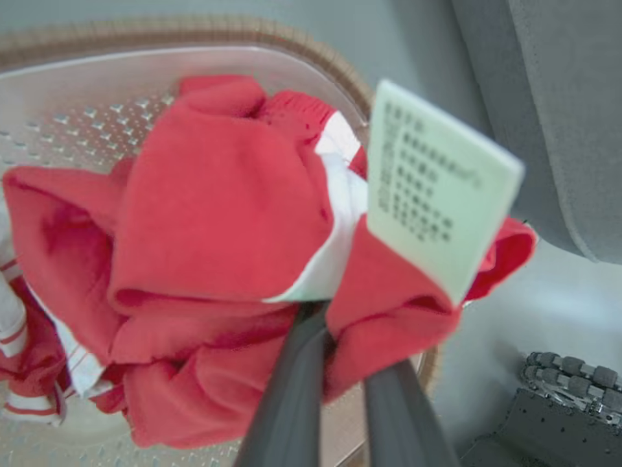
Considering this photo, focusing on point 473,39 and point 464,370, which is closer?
point 473,39

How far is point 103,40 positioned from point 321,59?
3.75 inches

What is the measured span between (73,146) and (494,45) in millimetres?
350

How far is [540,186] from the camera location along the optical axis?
31.3cm

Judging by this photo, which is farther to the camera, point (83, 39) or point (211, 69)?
point (211, 69)

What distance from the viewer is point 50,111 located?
0.157 metres

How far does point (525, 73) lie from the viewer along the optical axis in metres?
0.275

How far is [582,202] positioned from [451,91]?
19.8 cm

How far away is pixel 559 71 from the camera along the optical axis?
251mm

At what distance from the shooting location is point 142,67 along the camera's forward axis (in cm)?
15.5

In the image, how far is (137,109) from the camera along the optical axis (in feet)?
0.596

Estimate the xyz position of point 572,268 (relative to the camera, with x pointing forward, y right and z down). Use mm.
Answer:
(532, 477, 64)

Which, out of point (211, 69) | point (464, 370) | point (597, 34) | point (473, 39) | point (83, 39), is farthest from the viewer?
point (464, 370)

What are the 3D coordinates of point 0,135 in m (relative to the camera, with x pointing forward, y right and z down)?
(0.155, -0.147, -0.047)

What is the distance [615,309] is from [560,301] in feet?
0.656

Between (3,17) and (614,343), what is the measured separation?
101.0cm

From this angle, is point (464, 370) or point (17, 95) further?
point (464, 370)

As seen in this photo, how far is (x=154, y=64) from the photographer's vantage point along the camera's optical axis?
0.156 meters

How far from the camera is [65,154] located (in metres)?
0.191

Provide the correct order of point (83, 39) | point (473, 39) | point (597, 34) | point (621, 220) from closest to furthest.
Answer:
point (83, 39) < point (597, 34) < point (621, 220) < point (473, 39)

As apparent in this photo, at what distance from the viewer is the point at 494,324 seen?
1.505ft

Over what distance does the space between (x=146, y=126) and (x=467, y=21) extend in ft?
1.022

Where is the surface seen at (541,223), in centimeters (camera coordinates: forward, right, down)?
(34.7, 26.9, -1.2)
